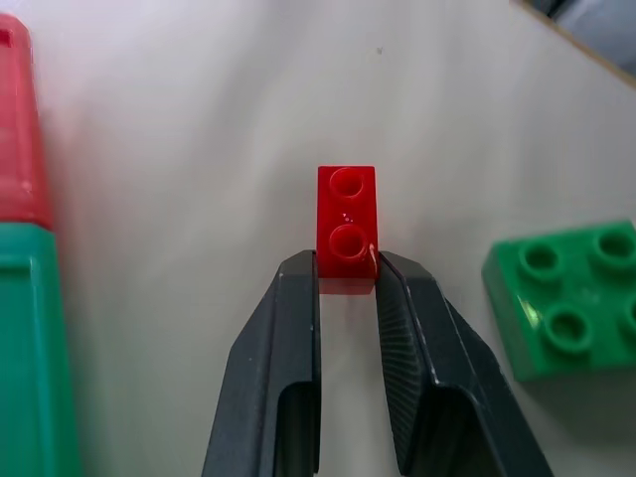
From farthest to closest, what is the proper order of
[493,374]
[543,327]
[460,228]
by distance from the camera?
[460,228], [543,327], [493,374]

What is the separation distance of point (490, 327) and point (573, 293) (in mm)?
24

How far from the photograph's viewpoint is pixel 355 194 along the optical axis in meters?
0.099

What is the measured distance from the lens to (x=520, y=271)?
9.4cm

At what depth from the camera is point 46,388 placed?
100 millimetres

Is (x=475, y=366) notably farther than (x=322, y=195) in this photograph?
No

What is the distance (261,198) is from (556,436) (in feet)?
0.349

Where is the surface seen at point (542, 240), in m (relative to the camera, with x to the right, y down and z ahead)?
(0.055, 0.000, 0.094)

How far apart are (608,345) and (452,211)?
0.181 feet

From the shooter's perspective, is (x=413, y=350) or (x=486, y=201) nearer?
(x=413, y=350)

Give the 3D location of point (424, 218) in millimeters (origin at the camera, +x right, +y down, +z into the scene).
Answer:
(34, -7, 123)

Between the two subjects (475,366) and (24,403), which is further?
(24,403)

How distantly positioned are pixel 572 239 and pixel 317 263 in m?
0.061

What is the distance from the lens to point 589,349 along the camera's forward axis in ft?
0.269

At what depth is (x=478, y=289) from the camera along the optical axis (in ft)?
0.365

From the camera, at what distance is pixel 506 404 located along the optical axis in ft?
0.187

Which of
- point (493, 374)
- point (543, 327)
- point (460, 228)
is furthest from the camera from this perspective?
point (460, 228)

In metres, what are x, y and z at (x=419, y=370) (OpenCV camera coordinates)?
(0.016, 0.020, 0.061)

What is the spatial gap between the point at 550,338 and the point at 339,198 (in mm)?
57

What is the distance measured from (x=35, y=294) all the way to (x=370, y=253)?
0.311ft

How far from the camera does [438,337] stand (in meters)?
0.065

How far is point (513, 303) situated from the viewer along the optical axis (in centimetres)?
9.3

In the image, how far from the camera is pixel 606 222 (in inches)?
4.25
